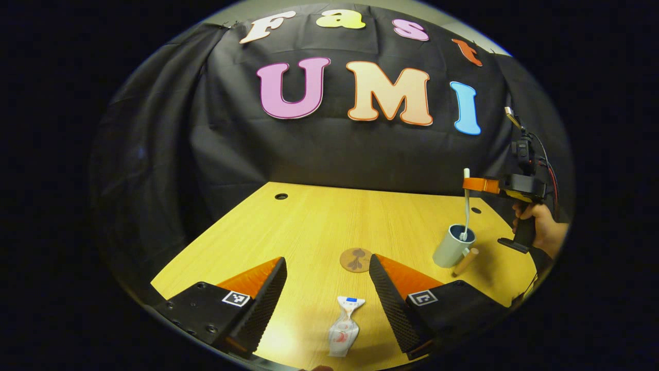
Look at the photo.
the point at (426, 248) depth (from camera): 13.8 in
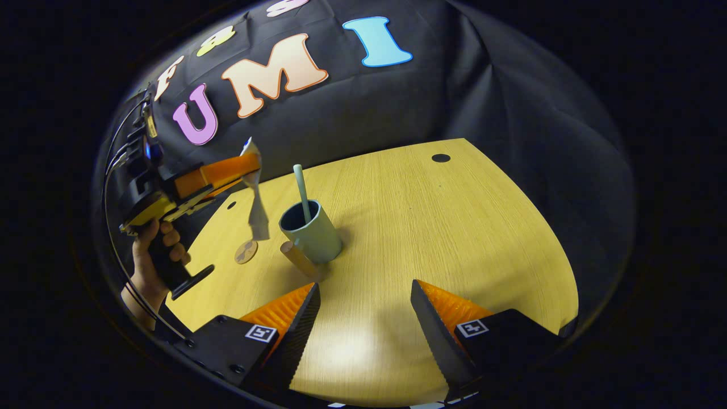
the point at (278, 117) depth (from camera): 20.5 in
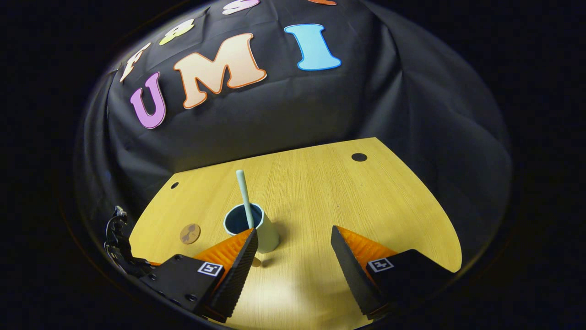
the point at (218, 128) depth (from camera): 21.2 in
